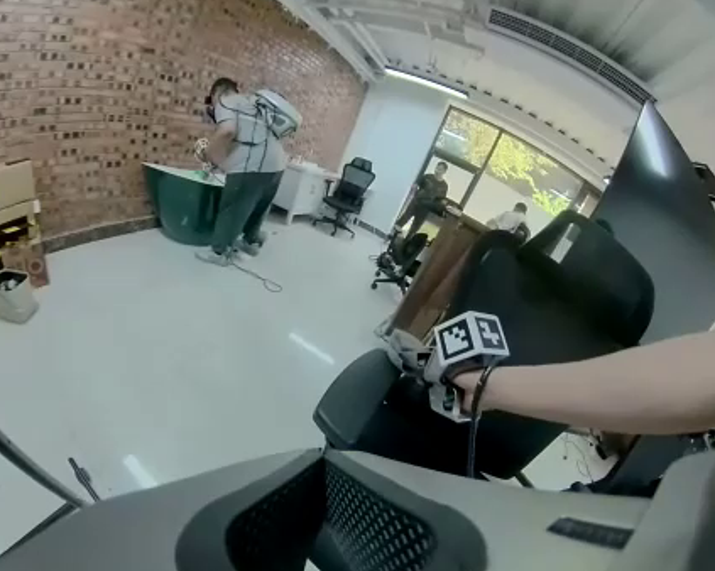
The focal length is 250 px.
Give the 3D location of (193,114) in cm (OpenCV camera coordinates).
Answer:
(-146.3, -164.8, 189.1)

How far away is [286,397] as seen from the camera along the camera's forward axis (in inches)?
49.85

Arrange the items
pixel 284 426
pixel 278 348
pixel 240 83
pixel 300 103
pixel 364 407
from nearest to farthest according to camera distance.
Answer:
pixel 364 407 → pixel 284 426 → pixel 278 348 → pixel 240 83 → pixel 300 103

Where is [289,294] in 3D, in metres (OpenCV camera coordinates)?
(-0.589, 0.076, 2.175)

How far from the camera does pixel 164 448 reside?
731mm

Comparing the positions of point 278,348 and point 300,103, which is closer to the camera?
point 278,348

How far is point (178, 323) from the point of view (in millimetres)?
1346

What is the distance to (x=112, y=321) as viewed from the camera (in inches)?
42.96

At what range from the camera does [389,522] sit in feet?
0.18

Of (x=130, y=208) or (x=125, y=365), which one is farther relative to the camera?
(x=130, y=208)

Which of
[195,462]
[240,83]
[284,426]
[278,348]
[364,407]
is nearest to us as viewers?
[364,407]

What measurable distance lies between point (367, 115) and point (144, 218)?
4.20m

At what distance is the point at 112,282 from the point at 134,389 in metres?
0.97

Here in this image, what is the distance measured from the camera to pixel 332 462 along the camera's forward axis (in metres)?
0.08

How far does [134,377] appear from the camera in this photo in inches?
35.79

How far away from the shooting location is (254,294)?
194.2 cm

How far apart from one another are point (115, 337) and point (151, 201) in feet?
4.96

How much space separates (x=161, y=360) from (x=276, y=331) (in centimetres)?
77.3

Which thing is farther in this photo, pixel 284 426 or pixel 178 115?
pixel 178 115

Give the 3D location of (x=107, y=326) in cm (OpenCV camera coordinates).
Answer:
(-140.9, 20.0, 104.5)

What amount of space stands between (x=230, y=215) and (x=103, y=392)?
1.56 metres

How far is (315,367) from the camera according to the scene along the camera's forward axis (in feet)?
5.13

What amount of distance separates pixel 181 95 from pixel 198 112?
243 mm
